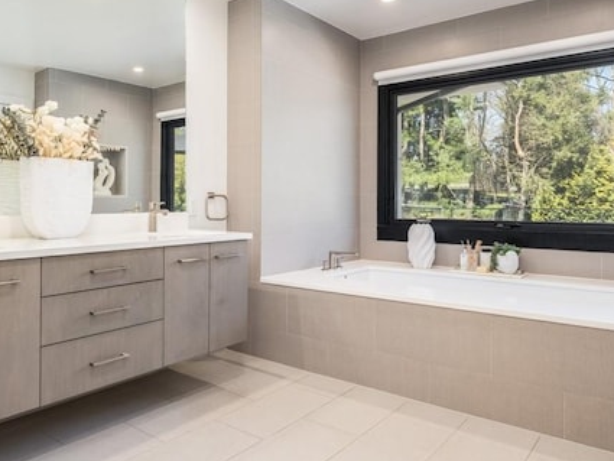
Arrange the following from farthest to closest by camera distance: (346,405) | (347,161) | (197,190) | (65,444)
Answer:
(347,161) > (197,190) > (346,405) > (65,444)

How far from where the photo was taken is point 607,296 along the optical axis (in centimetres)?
309

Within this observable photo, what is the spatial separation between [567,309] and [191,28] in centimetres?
253

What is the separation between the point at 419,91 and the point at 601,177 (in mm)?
1352

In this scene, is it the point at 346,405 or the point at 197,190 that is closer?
the point at 346,405

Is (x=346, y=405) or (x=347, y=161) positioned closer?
(x=346, y=405)

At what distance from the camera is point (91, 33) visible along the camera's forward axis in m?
2.55

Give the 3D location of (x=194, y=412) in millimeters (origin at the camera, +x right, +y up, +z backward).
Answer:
(-535, -857, -2376)

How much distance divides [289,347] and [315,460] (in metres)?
1.10

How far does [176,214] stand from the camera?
3008 mm

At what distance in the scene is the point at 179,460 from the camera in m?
1.94

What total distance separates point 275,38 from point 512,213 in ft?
6.55

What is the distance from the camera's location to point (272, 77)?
125 inches

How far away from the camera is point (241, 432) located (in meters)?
2.19

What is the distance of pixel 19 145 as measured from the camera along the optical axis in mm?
2129

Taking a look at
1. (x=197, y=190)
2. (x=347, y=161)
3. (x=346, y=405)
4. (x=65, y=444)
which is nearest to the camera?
(x=65, y=444)

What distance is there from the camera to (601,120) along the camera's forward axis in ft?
11.0

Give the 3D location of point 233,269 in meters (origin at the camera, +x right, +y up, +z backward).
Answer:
(-0.40, -0.21, -2.72)

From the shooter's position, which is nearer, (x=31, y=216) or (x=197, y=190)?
(x=31, y=216)

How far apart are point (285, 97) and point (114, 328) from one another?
1.89 metres

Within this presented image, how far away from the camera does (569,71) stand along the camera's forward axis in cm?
343

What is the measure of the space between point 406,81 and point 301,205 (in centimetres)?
134

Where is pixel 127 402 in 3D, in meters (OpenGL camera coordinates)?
(-0.88, -0.85, -2.45)
